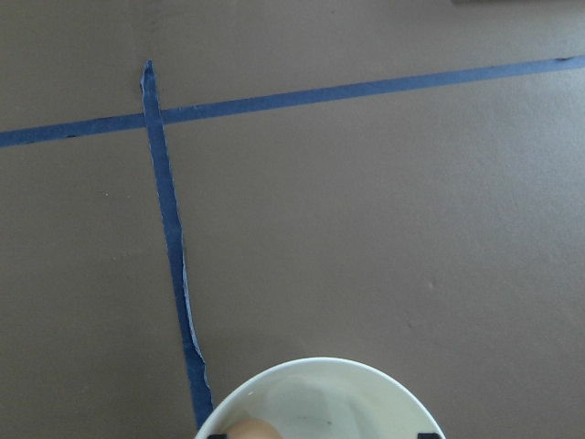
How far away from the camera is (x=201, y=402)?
219 mm

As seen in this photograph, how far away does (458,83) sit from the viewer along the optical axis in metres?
0.301

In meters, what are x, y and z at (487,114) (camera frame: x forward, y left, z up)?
(0.296, -0.136, 0.075)

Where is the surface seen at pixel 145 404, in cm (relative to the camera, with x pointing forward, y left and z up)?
(21.5, 7.4, -9.2)

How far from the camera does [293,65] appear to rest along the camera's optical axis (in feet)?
0.940

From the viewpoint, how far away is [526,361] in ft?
0.815

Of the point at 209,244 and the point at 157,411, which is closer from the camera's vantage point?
the point at 157,411

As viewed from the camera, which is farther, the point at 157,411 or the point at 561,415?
the point at 561,415

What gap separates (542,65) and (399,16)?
0.113m

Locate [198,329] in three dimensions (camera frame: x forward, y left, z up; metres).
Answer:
(0.229, 0.051, -0.058)

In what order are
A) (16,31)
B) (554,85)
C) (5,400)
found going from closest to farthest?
1. (5,400)
2. (16,31)
3. (554,85)

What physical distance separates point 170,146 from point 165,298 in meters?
0.091

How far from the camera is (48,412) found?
0.208m

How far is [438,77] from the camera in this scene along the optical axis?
0.300 metres

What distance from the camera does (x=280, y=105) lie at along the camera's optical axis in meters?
0.275

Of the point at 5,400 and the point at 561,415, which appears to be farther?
the point at 561,415

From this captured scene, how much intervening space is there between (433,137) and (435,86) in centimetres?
4.1

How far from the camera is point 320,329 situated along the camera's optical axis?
0.238m

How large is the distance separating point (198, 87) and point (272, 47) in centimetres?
5.9

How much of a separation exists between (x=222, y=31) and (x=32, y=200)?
16.0cm

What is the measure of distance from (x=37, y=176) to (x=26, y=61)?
0.078 metres

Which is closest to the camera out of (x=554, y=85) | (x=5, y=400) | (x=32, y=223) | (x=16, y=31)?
(x=5, y=400)

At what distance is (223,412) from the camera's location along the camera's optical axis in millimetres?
183
